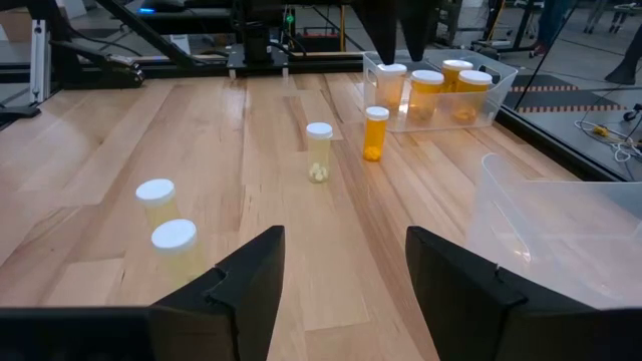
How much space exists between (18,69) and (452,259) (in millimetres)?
853

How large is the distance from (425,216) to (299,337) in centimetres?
17.4

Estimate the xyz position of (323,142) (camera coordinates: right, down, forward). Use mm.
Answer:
(4, -41, 338)

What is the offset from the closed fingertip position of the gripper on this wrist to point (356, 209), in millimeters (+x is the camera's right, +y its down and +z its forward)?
(27, 9, 221)

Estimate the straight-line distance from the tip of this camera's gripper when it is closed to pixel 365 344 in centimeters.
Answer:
14.0

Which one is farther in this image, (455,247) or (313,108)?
(313,108)

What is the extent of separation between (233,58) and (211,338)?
2.402ft

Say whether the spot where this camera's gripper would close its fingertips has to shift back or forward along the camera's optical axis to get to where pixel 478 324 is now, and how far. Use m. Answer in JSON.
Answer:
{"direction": "back", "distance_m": 0.042}

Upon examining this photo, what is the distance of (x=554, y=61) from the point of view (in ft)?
13.68

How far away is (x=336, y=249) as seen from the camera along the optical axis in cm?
28.5

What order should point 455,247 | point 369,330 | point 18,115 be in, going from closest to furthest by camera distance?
point 455,247
point 369,330
point 18,115

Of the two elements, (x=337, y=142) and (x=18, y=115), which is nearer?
(x=337, y=142)

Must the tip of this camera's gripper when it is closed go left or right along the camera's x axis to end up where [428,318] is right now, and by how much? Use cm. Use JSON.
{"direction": "right", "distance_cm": 2.0}

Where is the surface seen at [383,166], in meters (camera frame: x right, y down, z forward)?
(0.078, -0.018, 0.396)

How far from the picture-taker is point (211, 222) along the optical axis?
310mm

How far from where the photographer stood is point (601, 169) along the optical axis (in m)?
0.36

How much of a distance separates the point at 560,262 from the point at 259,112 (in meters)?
0.43

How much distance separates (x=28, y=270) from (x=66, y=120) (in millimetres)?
323

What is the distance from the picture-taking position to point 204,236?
295mm

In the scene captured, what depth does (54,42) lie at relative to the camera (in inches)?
22.42

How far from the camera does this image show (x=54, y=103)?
0.54 metres

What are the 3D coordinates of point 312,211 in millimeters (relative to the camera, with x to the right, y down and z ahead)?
(-7, 29, 326)

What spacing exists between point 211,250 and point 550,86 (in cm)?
414.7

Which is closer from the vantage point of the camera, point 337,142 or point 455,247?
point 455,247

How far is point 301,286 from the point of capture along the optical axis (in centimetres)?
25.2

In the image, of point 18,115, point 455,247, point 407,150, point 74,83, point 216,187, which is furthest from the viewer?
point 74,83

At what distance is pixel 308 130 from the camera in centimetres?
33.4
